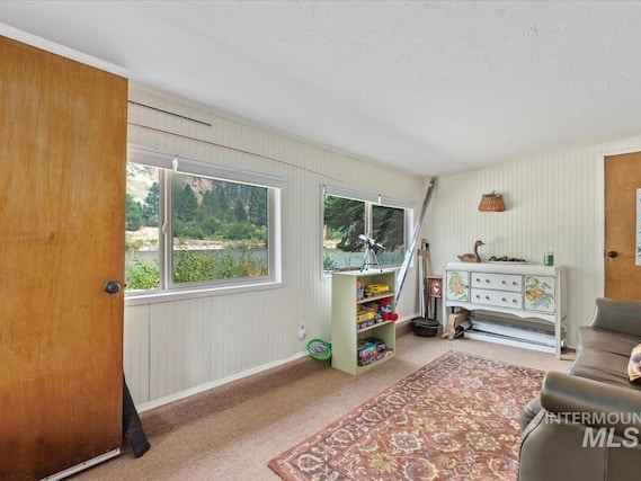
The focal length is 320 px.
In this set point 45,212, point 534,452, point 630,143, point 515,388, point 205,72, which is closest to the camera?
point 534,452

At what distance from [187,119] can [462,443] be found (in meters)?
2.60

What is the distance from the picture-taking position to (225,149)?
2.37 m

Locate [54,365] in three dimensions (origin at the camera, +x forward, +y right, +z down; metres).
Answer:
(1.51, -1.24, 0.59)

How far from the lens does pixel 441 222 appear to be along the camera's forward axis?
171 inches

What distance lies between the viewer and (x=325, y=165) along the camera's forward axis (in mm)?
3144

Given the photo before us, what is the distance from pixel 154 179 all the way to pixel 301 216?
1.23 meters

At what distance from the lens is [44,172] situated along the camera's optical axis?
4.89ft

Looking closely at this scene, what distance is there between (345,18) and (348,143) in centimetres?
168

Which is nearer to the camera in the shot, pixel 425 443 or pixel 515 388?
pixel 425 443

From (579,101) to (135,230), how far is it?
9.97 ft

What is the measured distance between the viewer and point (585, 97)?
207cm

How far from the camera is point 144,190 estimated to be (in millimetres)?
2065

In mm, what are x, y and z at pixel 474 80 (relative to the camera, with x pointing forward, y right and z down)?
(1844, 894, -926)

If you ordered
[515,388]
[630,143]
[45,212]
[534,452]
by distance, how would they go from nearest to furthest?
[534,452], [45,212], [515,388], [630,143]

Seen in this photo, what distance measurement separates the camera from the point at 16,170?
4.67ft

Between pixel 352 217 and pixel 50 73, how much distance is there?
268 cm

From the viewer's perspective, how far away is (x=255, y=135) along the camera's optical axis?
2.55 m

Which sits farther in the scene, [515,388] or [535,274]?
[535,274]

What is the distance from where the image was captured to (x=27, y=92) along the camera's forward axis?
145cm

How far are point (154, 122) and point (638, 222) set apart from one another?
414cm

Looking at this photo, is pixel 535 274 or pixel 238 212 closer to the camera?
pixel 238 212

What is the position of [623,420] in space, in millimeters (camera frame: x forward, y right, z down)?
(973, 930, 553)
